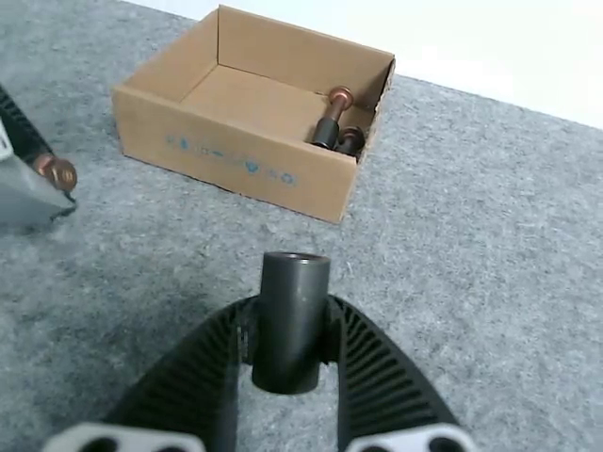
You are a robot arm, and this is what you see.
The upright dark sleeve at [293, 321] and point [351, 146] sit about 212 mm from each other.
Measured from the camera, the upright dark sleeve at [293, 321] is 117 mm away.
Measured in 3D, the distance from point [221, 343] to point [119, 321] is 126 mm.
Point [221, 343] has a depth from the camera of 102 mm.
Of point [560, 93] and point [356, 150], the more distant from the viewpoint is point [560, 93].
